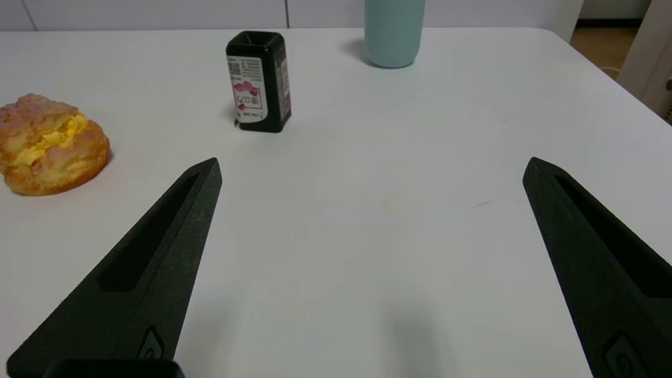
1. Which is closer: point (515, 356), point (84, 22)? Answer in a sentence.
Checking point (515, 356) against point (84, 22), the one with less depth is point (515, 356).
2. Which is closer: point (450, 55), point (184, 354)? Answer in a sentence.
Checking point (450, 55) against point (184, 354), the one with less depth is point (184, 354).
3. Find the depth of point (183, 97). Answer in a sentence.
From where the picture was taken, point (183, 97) is about 0.450 metres away.
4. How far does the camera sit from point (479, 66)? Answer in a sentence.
The depth of point (479, 66) is 0.503 metres.
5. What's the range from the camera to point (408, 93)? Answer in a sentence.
From the lens, point (408, 93) is about 0.445 metres away.
